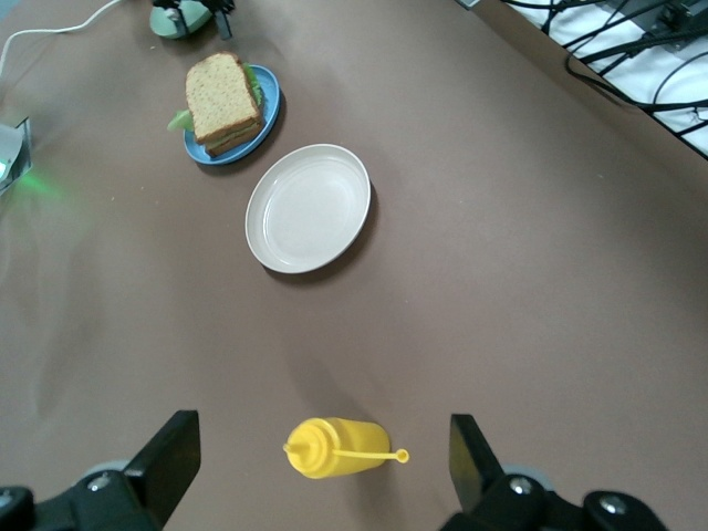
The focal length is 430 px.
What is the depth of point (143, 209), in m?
0.781
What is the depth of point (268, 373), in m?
0.562
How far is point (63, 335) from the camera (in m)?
0.751
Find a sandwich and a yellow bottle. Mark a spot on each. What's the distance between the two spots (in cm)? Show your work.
Sandwich: pixel (227, 116), depth: about 69.8 cm
Yellow bottle: pixel (330, 447), depth: about 35.5 cm
Offset across the image: about 44.0 cm
Depth offset = 69.8 - 35.5 = 34.3 cm
Straight-line distance = sqrt(offset across the image^2 + depth offset^2) = sqrt(44.0^2 + 34.3^2) = 55.8 cm
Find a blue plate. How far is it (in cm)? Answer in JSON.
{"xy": [267, 77], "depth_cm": 72.9}
